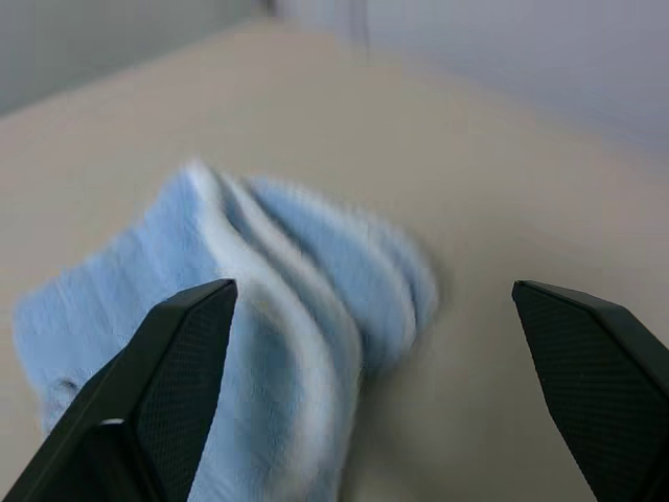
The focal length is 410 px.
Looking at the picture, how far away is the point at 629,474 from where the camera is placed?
66 mm

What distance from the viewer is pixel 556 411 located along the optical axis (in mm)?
86

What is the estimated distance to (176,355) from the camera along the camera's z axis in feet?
0.22

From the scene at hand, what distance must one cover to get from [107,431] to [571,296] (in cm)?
8.6

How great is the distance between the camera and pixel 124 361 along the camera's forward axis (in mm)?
65

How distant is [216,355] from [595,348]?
0.241 ft

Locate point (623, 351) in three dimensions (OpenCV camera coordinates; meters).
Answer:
(0.048, 0.017, 0.067)

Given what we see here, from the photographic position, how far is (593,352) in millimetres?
74

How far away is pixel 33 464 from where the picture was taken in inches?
2.12

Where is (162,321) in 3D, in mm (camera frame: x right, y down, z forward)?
(-30, 13, 73)

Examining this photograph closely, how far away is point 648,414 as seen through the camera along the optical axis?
62mm

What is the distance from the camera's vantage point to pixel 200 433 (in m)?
0.08

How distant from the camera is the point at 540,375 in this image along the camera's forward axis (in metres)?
0.09

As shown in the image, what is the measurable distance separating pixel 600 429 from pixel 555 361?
0.02 meters

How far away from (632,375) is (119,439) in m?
0.08

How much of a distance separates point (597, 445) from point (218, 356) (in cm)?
7.5

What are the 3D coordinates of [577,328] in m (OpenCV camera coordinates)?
(0.048, 0.015, 0.079)
